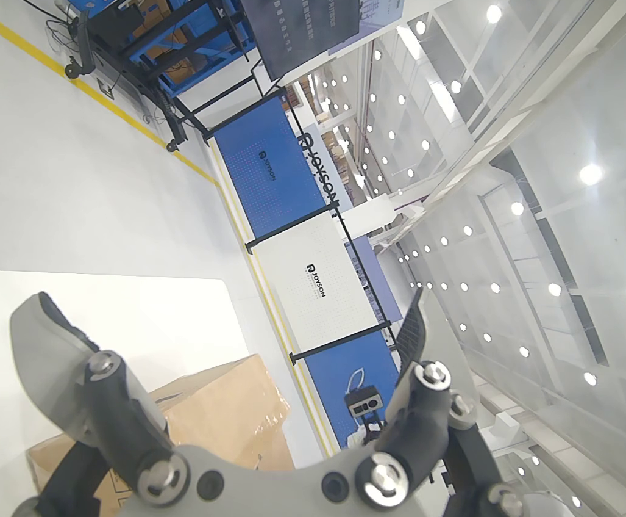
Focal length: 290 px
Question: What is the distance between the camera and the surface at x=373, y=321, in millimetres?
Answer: 3053

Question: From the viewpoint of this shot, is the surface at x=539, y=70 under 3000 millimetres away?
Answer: no

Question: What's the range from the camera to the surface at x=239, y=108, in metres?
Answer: 3.320

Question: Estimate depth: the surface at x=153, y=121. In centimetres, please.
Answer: 232.7

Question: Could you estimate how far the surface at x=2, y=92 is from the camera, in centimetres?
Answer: 100.3

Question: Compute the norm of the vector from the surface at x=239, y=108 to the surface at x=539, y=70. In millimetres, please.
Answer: 3610

